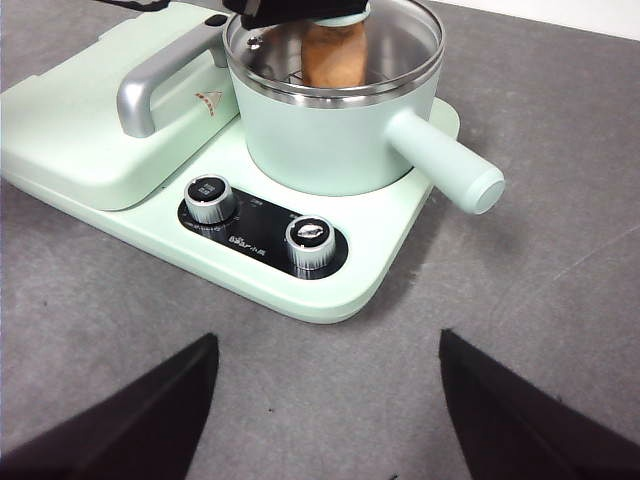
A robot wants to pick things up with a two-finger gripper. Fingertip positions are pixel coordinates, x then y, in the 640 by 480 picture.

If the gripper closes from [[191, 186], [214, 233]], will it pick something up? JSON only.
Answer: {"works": true}

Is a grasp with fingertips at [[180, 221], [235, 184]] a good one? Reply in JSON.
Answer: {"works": true}

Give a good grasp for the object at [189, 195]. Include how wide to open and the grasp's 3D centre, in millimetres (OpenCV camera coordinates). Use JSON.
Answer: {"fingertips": [[181, 184], [241, 229]], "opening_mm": 70, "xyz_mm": [-88, -24, 336]}

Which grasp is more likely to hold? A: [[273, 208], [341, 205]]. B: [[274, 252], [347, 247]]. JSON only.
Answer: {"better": "B", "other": "misses"}

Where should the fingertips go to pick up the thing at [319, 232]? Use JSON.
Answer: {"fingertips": [[272, 249], [349, 244]]}

